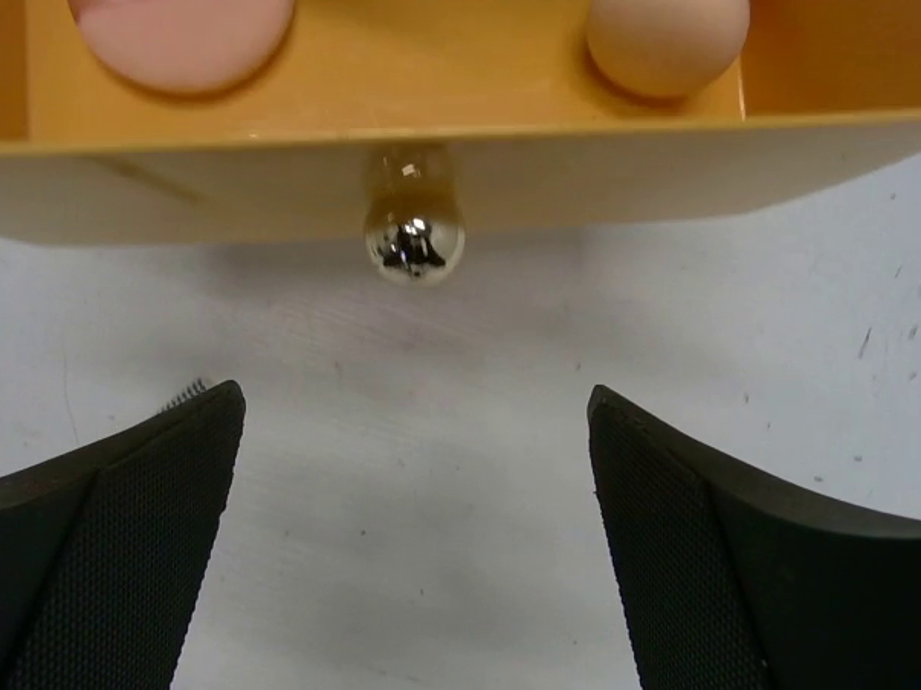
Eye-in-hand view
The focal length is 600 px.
(1) Compared with the jaws, is the peach sponge on the left or the right?
Solution: right
(2) if the hand moves 0.2 meters straight ahead, does it still fall short of the peach sponge
Solution: no
(3) fingertips to the silver knob under 0.08 meters?
Solution: yes
